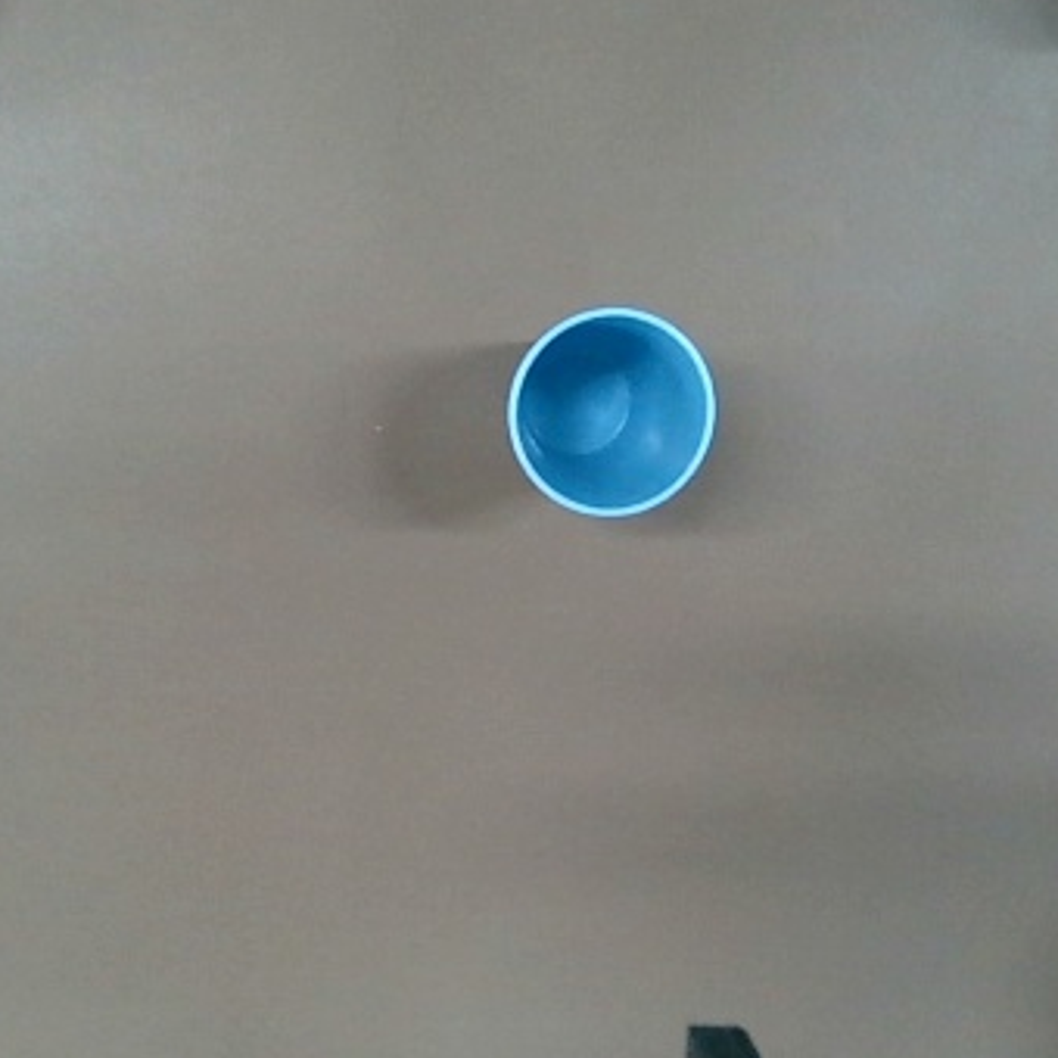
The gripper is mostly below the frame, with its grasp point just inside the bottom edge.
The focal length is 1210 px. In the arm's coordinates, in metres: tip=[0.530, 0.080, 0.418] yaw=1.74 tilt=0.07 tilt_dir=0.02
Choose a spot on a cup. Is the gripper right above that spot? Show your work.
Cup: pixel (611, 393)
Going straight down, the gripper lands at: (399, 576)
Gap right in the picture ~ 0.098 m
Gap up in the picture ~ 0.086 m
Picture right, in the arm's axes = (cos(yaw), sin(yaw)) = (cos(1.74), sin(1.74)) = (-0.168, 0.986)
Picture up, in the arm's axes = (-sin(yaw), cos(yaw)) = (-0.986, -0.168)
Move = gap right * picture right + gap up * picture up = 0.098 * (-0.168, 0.986) + 0.086 * (-0.986, -0.168) = (-0.101, 0.082) m
New position = tip + move = (0.530, 0.080) + (-0.101, 0.082) = (0.429, 0.162) m
Length of the move = sqrt((-0.101)**2 + 0.082**2) = 0.130 m
Lined up (within 0.02 m)? 0.130 >= 0.02, so no
